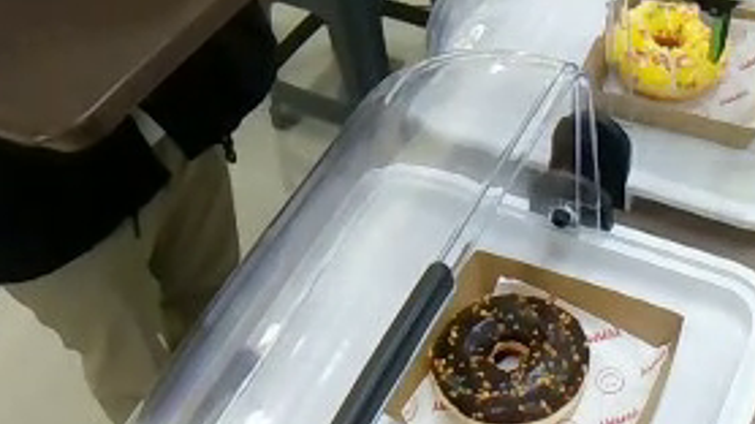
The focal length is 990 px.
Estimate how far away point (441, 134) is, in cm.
74.3
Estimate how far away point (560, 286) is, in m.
0.636
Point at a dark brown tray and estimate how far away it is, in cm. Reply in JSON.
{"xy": [47, 33], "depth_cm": 48.7}
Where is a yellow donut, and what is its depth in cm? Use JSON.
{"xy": [664, 39], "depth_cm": 74.6}
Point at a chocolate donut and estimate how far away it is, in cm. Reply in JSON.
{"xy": [511, 357], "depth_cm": 60.3}
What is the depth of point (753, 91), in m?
0.777
